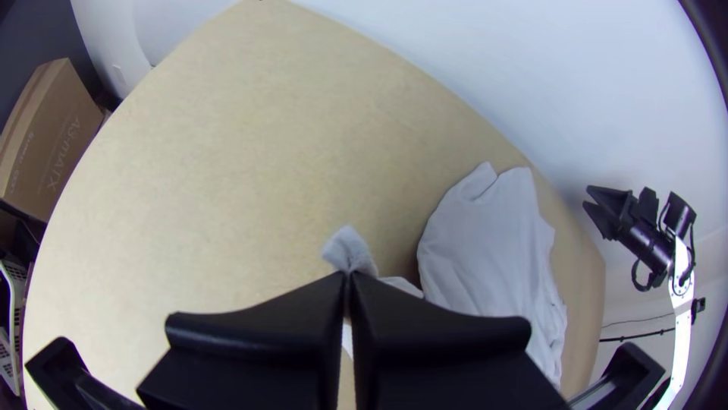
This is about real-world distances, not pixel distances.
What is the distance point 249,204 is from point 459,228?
0.25m

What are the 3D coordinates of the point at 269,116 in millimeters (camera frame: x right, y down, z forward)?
(-84, -98, 262)

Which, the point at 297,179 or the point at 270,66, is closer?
the point at 297,179

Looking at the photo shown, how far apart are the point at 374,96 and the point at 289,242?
0.22 m

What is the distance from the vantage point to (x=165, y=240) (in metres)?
0.19

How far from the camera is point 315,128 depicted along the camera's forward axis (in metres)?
0.28

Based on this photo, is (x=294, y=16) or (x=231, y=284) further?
(x=294, y=16)

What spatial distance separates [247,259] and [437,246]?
205mm

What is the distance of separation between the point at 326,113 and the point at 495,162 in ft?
0.95

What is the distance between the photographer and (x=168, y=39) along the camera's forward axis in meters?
0.46

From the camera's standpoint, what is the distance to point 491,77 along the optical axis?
355 millimetres

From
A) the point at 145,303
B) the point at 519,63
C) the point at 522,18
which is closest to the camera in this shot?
the point at 145,303

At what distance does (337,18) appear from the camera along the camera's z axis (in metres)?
0.35

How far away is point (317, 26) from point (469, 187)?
0.33m

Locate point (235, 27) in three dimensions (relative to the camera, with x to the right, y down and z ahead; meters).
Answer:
(-0.158, -0.255, 0.280)

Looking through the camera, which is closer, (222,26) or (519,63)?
(222,26)

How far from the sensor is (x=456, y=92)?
1.354 feet

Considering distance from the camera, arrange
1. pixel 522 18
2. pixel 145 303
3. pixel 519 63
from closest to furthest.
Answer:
pixel 145 303 < pixel 522 18 < pixel 519 63

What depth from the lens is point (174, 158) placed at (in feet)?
0.70

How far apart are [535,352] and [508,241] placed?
0.692 ft

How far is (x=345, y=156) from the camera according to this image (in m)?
0.28

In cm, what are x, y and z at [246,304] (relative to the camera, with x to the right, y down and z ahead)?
(-8.7, 8.4, 20.4)

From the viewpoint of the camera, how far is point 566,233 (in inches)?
17.32
